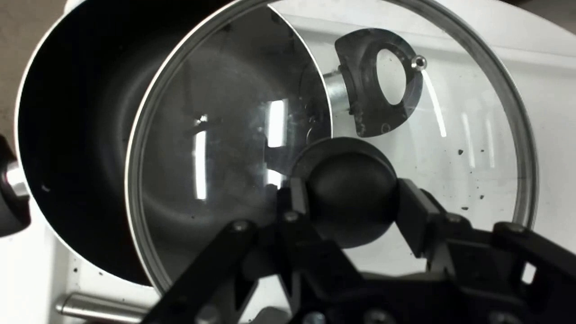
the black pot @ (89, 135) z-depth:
33.9 centimetres
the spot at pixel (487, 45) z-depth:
20.7 centimetres
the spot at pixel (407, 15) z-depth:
35.7 centimetres
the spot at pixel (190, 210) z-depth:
22.5 centimetres
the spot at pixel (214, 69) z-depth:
21.8 centimetres
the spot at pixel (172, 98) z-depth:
21.7 centimetres
